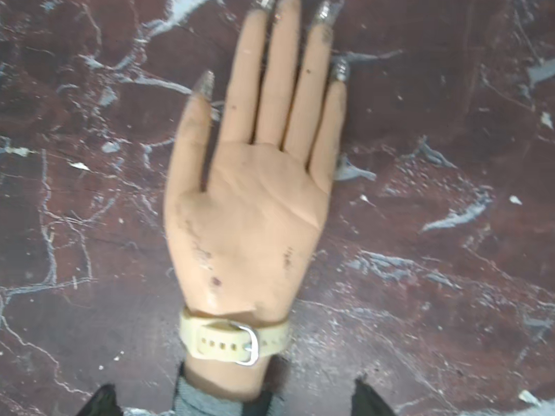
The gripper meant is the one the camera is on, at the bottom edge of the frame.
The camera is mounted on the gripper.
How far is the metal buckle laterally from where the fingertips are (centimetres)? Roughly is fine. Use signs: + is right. 1
